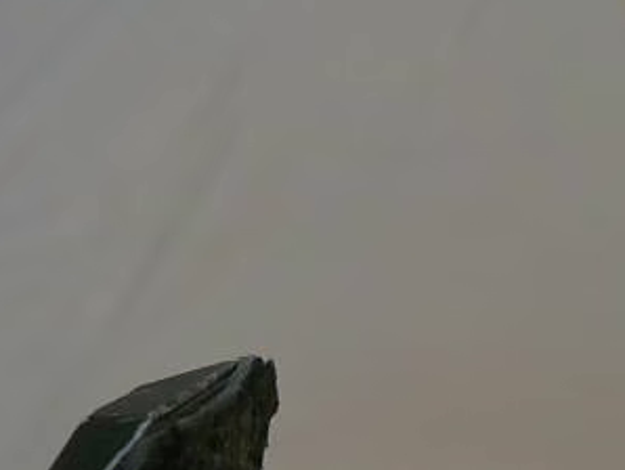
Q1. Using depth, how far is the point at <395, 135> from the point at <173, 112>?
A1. 8 centimeters.

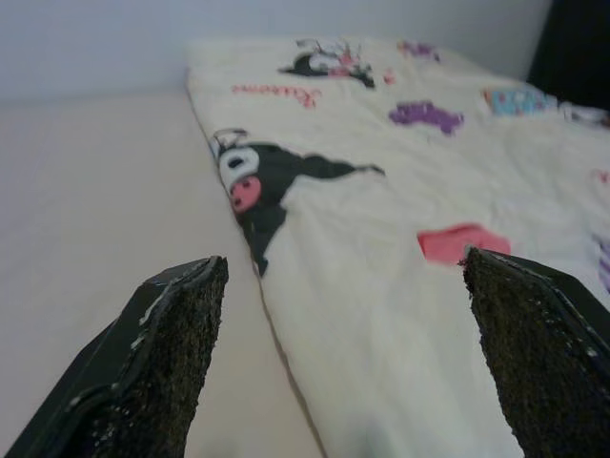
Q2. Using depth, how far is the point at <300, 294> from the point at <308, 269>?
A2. 2 centimeters.

